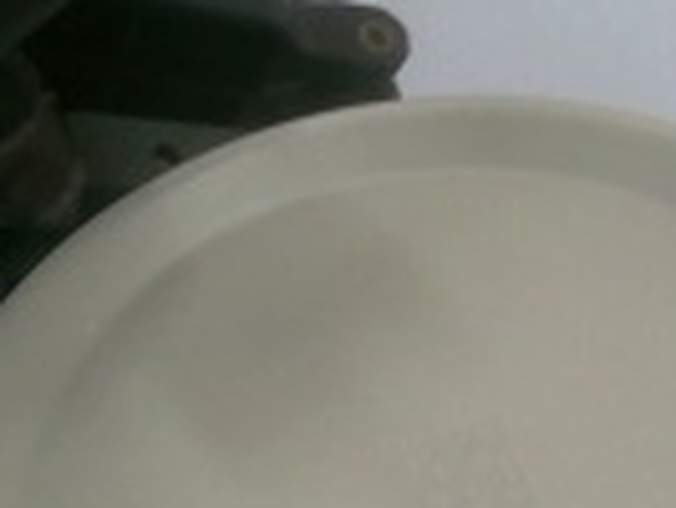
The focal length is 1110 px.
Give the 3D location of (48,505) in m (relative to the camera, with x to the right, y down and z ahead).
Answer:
(-0.019, 0.017, 0.074)

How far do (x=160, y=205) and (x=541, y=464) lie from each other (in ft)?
0.12

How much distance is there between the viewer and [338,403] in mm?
79

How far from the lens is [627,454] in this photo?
76mm

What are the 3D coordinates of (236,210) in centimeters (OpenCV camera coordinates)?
(-0.8, -0.3, 9.0)

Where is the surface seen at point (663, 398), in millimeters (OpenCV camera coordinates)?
(24, 11, 79)

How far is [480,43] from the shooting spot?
1.199ft

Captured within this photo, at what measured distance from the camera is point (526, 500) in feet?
0.24

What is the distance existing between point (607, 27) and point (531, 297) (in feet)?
0.99

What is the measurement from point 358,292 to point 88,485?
25 mm

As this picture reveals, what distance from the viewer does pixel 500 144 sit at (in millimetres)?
93

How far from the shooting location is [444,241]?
88mm

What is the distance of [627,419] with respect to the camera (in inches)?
3.06

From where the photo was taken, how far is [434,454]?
7.6cm

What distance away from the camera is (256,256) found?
8.8cm

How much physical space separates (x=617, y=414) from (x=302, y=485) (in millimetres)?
23
